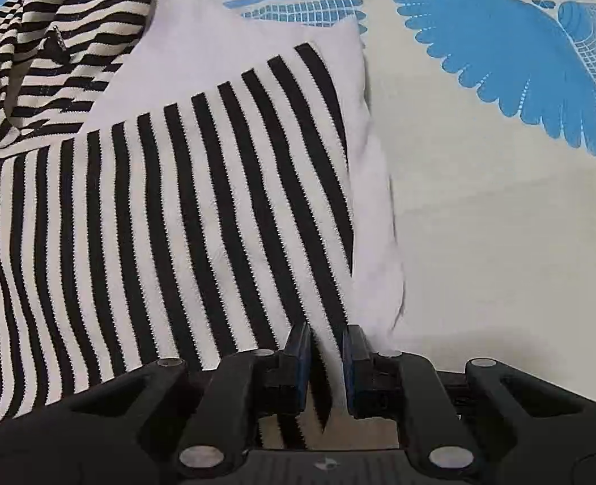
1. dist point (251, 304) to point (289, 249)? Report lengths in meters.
The straight-line distance between point (251, 304) and point (289, 249) is 0.027 m.
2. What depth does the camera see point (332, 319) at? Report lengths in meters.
Relative to the camera, point (332, 319) sits at a depth of 0.166 m.
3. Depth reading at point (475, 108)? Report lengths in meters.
The distance from the camera to point (475, 108) is 0.212 m.
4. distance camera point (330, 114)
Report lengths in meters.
From where the picture was taken, point (330, 114) is about 0.189 m away.
